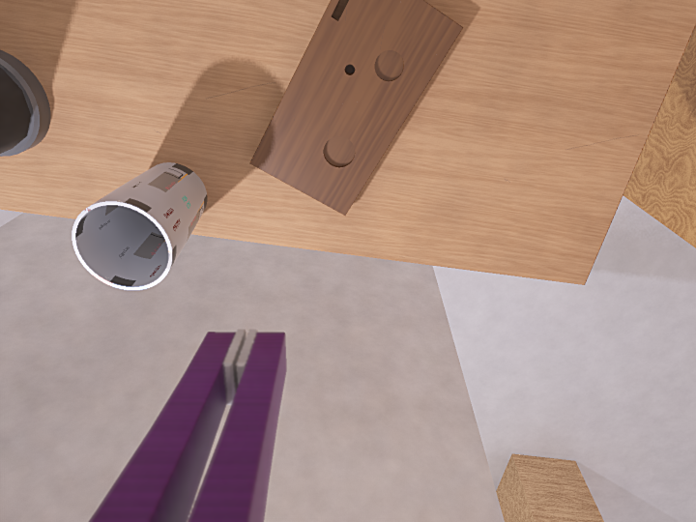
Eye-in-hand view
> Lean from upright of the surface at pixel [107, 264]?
2 deg
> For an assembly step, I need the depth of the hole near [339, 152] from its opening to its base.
0.4 cm
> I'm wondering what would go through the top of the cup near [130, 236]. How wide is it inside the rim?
6.9 cm
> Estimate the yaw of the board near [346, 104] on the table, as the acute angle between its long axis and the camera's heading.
28 deg
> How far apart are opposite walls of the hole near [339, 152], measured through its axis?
2.8 cm
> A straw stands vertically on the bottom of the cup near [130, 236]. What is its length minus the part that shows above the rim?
11.1 cm
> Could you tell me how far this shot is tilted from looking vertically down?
28 deg
